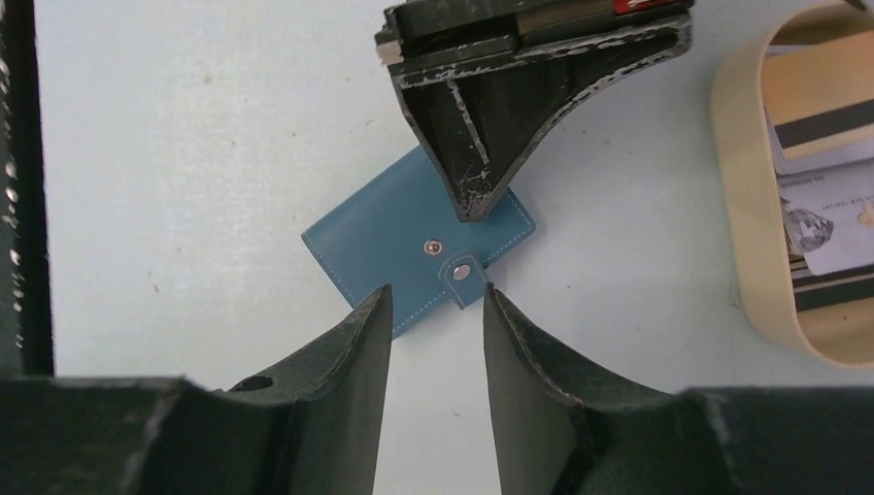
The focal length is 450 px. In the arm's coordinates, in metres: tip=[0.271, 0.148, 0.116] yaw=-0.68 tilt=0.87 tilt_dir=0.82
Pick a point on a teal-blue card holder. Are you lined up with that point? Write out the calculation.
Teal-blue card holder: at (393, 239)
Going straight down, the gripper lands at: (423, 276)
Offset right in the image: about -0.016 m
Offset up in the image: about 0.019 m
Image right, in the arm's axes = (cos(yaw), sin(yaw)) = (cos(-0.68), sin(-0.68)) = (0.778, -0.629)
Image up, in the arm's axes = (-sin(yaw), cos(yaw)) = (0.629, 0.778)
Move = offset right * image right + offset up * image up = -0.016 * (0.778, -0.629) + 0.019 * (0.629, 0.778) = (0.000, 0.025) m
Goal = tip + move = (0.271, 0.148) + (0.000, 0.025) = (0.271, 0.173) m
Length of the move = sqrt(0.000^2 + 0.025^2) = 0.025 m
Lined up (within 0.02 m)? 0.025 >= 0.02, so no
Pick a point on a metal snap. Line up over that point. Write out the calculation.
Metal snap: at (463, 270)
Going straight down, the gripper lands at: (423, 276)
Offset right in the image: about 0.020 m
Offset up in the image: about 0.004 m
Image right, in the arm's axes = (cos(yaw), sin(yaw)) = (cos(-0.68), sin(-0.68)) = (0.778, -0.629)
Image up, in the arm's axes = (-sin(yaw), cos(yaw)) = (0.629, 0.778)
Move = offset right * image right + offset up * image up = 0.020 * (0.778, -0.629) + 0.004 * (0.629, 0.778) = (0.018, -0.009) m
Goal = tip + move = (0.271, 0.148) + (0.018, -0.009) = (0.289, 0.139) m
Length of the move = sqrt(0.018^2 + (-0.009)^2) = 0.02012 m
Lined up to begin with (within 0.02 m)? 0.02012 >= 0.02, so no
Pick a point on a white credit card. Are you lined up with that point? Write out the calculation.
White credit card: at (827, 196)
Going straight down, the gripper lands at: (423, 276)
Offset right in the image: about 0.209 m
Offset up in the image: about 0.042 m
Image right, in the arm's axes = (cos(yaw), sin(yaw)) = (cos(-0.68), sin(-0.68)) = (0.778, -0.629)
Image up, in the arm's axes = (-sin(yaw), cos(yaw)) = (0.629, 0.778)
Move = offset right * image right + offset up * image up = 0.209 * (0.778, -0.629) + 0.042 * (0.629, 0.778) = (0.189, -0.099) m
Goal = tip + move = (0.271, 0.148) + (0.189, -0.099) = (0.460, 0.049) m
Length of the move = sqrt(0.189^2 + (-0.099)^2) = 0.213 m
Lined up (within 0.02 m)? 0.213 >= 0.02, so no
